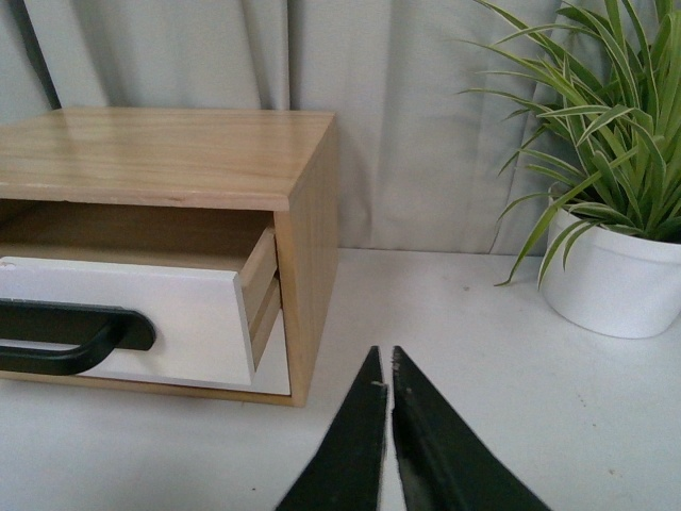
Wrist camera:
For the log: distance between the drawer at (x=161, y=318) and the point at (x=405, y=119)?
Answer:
The distance is about 39.9 centimeters.
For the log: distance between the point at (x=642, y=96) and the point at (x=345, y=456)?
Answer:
The distance is about 50.8 centimeters.
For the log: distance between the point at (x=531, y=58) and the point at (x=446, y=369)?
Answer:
The distance is about 35.2 centimeters.
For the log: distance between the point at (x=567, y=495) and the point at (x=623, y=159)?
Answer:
The distance is about 31.3 centimeters.
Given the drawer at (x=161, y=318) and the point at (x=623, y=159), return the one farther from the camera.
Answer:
Looks like the point at (x=623, y=159).
